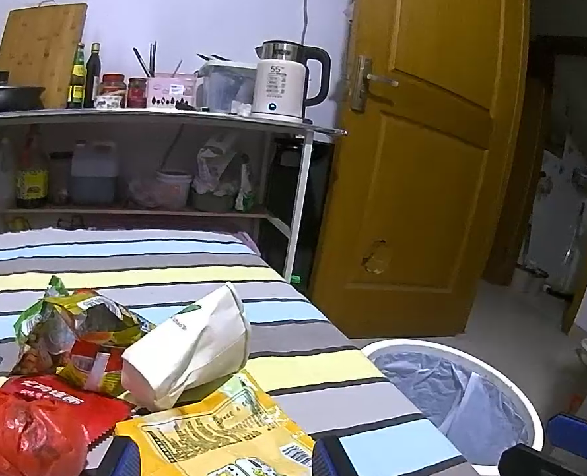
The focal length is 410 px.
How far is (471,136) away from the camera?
141.5cm

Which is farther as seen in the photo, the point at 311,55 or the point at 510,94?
the point at 510,94

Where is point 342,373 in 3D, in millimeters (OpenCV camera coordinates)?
(43, 113, 329)

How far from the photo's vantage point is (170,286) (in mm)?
433

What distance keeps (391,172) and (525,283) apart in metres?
2.238

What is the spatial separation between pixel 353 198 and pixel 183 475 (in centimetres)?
119.4

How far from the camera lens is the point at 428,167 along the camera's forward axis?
1.386m

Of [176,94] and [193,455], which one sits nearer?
[193,455]

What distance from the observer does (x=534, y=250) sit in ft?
9.727

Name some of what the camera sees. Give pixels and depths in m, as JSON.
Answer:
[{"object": "kettle", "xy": [287, 78], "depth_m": 1.048}, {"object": "yellow door", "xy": [426, 108], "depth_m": 1.308}, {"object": "yellow packet", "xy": [221, 457], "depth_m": 0.191}, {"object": "cream paper bag", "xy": [188, 345], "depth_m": 0.230}, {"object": "knotted red bag", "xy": [3, 431], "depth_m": 0.139}]

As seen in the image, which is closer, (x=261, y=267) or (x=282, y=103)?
(x=261, y=267)

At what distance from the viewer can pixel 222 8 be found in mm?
1344

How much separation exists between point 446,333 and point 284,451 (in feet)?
5.399

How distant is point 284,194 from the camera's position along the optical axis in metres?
1.451

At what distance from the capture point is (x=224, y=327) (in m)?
0.249

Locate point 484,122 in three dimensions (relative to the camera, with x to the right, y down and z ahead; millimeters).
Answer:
(745, -485, 1421)

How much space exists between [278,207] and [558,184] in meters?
2.777

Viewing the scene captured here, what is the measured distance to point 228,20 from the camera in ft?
4.472
